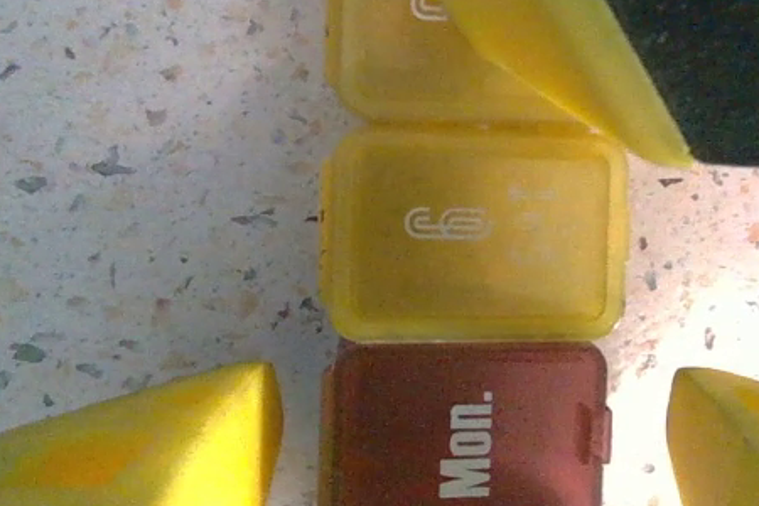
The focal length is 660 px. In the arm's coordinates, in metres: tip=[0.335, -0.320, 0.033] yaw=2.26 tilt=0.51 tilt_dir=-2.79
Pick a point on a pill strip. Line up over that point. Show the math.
Pill strip: pixel (473, 228)
Going straight down, the gripper lands at: (472, 400)
Offset right in the picture ≈ 0.000 m
Offset up in the picture ≈ 0.025 m
Picture right, in the arm's axes = (cos(yaw), sin(yaw)) = (cos(2.26), sin(2.26)) = (-0.636, 0.772)
Picture up, in the arm's axes = (-sin(yaw), cos(yaw)) = (-0.772, -0.636)
Move = offset right × picture right + offset up × picture up = 0.000 × (-0.636, 0.772) + 0.025 × (-0.772, -0.636) = (-0.019, -0.016) m
New position = tip + move = (0.335, -0.320) + (-0.019, -0.016) = (0.316, -0.336) m
Distance to move = √((-0.019)² + (-0.016)²) = 0.025 m
Already lined up (within 0.02 m)? 0.025 ≥ 0.02, so no
